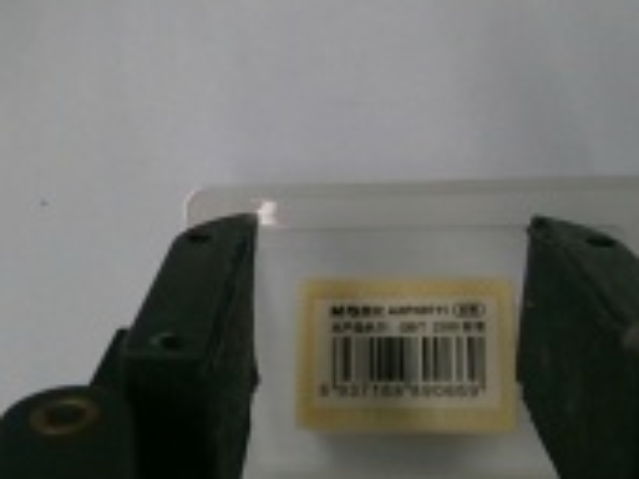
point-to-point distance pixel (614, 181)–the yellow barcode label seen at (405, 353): 4.8cm.
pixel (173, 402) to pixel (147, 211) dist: 8.1cm.
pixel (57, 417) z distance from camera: 6.9cm.
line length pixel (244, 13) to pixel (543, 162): 6.2cm.
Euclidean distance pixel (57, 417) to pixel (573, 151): 10.1cm.
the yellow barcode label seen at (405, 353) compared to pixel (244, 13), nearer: The yellow barcode label seen at (405, 353).
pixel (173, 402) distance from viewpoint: 7.1cm.
